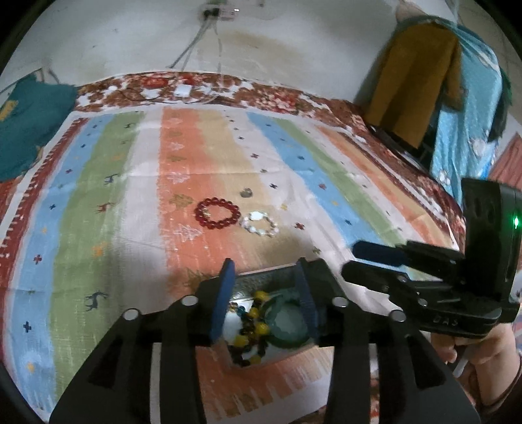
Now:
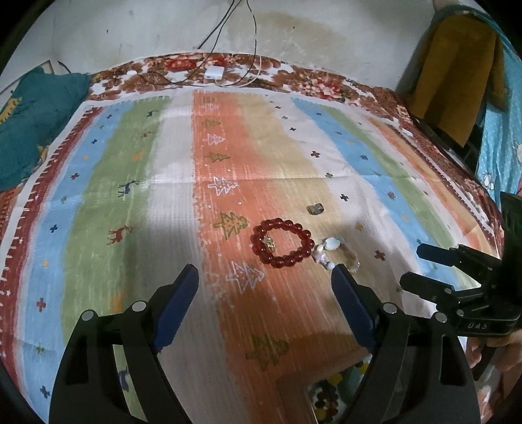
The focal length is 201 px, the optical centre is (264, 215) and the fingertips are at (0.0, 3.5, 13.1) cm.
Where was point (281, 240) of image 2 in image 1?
[216, 212]
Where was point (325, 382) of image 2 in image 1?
[245, 313]
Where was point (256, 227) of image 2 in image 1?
[199, 203]
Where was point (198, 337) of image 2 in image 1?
[150, 268]
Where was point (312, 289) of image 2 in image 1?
[236, 244]
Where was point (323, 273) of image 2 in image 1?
[246, 234]
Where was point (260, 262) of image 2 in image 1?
[199, 225]
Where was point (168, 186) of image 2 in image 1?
[140, 177]
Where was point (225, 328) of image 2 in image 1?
[169, 264]
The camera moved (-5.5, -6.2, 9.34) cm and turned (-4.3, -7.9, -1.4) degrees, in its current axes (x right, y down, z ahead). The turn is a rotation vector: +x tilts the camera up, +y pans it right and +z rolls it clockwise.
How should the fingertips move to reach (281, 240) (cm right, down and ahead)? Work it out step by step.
Same point in image 1: (216, 212)
Lens distortion: small
Corrected for the turn = (216, 212) rotated by (4.3, 7.9, 1.4) degrees = (245, 196)
Shift in y = 196 - 240 = -44 px
Pixels from centre = 196 - 215 = -19 px
Depth = (focal length * move down - pixels from centre * move ahead) / shift = (201 * (-6.2) - (-19) * 9.34) / (-44) = (-1246.2 - (-177.46)) / (-44) = -1068.74 / (-44) = 24.3 cm
Right of the camera = (x - centre x) * depth / focal length = (281 - 264) * 24.3 / 201 = 2.1 cm
Down from the camera = (y - centre y) * depth / focal length = (240 - 215) * 24.3 / 201 = 3.0 cm
From the fingertips = (right, down, depth) - fingertips = (2.1, 3.0, 24.3) - (0.0, 3.5, 13.1) = (2.1, -0.5, 11.2) cm
Between the fingers? no
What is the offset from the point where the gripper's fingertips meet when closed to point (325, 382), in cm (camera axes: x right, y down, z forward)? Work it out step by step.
Same point in image 1: (245, 313)
Lens distortion: too large to triangulate
Depth ≈ 13.7 cm
Right of the camera ≈ 5.9 cm
Down from the camera ≈ 16.2 cm
From the fingertips = (right, down, depth) - fingertips = (5.9, 16.2, 13.7) - (0.0, 3.5, 13.1) = (5.9, 12.7, 0.6) cm
Between the fingers? no
